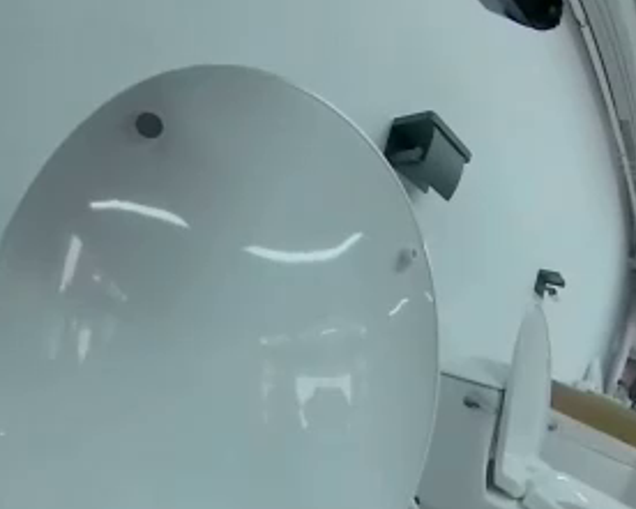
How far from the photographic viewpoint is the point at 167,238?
18.8 centimetres

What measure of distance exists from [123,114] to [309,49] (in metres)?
0.568

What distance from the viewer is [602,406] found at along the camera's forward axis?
1481 mm

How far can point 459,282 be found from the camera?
1.010 metres

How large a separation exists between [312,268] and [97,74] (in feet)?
1.425

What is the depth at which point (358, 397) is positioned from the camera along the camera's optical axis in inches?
11.17

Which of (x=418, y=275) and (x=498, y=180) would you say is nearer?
(x=418, y=275)

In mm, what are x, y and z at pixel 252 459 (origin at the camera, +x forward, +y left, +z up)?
(204, 44, -137)

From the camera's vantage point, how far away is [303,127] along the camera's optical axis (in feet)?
0.891

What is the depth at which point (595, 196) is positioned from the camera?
2.047 m

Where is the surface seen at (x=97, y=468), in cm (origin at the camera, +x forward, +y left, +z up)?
(13.0, 11.1, -10.1)

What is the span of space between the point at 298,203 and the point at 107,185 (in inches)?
5.32

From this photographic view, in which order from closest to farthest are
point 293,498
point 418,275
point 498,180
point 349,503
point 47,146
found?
point 293,498 → point 349,503 → point 418,275 → point 47,146 → point 498,180

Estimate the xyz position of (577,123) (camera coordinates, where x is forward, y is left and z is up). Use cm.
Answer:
(169.8, -136.4, 77.2)

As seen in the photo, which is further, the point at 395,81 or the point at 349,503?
the point at 395,81

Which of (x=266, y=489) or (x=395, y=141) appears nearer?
(x=266, y=489)

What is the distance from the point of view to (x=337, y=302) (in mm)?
284

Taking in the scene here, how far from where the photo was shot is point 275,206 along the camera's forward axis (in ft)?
0.815

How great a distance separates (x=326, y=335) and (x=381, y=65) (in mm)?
694

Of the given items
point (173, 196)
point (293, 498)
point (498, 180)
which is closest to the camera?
point (173, 196)

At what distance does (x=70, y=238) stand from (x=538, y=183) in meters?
1.593

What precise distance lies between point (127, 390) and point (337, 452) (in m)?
0.185

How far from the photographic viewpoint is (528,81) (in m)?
1.257
